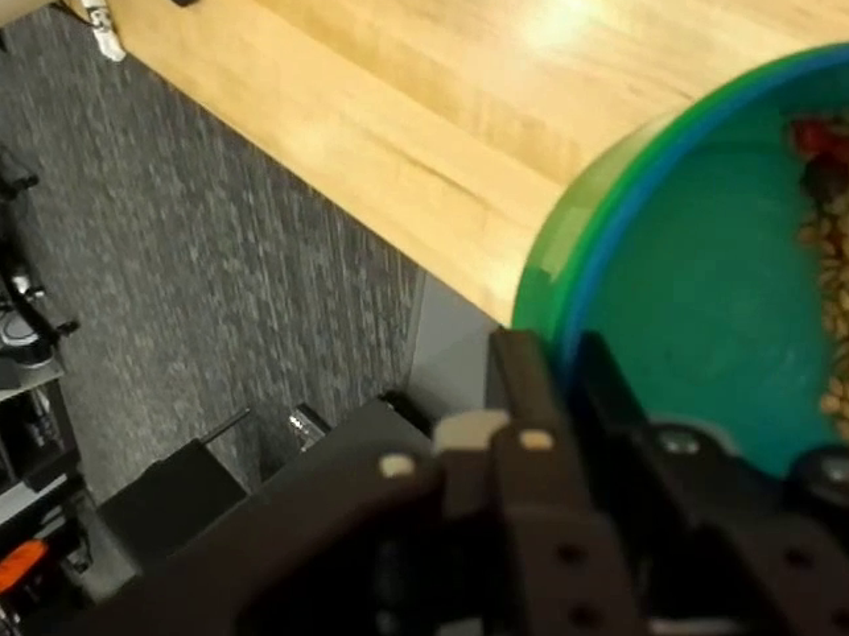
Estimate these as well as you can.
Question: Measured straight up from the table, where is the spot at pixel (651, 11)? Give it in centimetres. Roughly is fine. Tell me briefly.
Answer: Its height is 0 centimetres.

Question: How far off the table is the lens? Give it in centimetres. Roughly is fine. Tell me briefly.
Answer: It's 28 centimetres up.

